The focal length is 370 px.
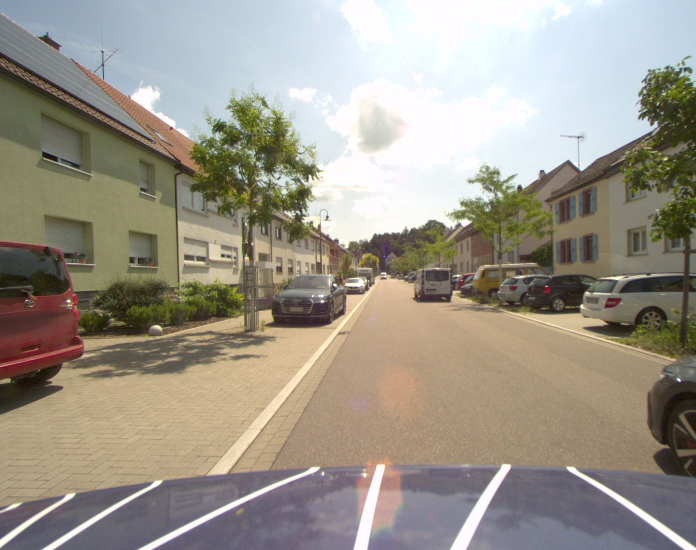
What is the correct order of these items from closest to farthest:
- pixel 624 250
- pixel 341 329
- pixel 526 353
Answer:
pixel 526 353
pixel 341 329
pixel 624 250

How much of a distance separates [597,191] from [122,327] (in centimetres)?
2476

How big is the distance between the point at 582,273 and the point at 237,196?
22.4 metres

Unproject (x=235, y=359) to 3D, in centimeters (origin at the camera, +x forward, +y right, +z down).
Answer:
(763, -218, 170)

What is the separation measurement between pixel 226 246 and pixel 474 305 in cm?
1484

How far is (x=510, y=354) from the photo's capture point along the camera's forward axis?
7436 mm

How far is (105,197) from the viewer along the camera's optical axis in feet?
44.7

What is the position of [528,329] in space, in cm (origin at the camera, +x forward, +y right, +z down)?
(1076, 554, 167)

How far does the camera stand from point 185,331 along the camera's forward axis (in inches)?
466

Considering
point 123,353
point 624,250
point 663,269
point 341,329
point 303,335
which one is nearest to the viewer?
point 123,353

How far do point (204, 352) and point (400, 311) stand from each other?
10.5m

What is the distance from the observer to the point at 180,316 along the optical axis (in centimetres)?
1194

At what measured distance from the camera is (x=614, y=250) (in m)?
19.4

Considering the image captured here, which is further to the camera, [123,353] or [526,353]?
[123,353]

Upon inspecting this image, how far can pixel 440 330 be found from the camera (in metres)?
10.9

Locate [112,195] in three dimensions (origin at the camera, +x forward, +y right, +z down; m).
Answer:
(13.96, -8.16, -2.79)

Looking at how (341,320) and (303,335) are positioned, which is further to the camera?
(341,320)

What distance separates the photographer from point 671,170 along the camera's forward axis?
21.1 feet

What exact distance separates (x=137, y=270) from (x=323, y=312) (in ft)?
26.8

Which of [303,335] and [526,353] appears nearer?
[526,353]

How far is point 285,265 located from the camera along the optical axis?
1375 inches

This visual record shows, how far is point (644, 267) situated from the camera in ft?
55.6

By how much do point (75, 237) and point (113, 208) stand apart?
174cm
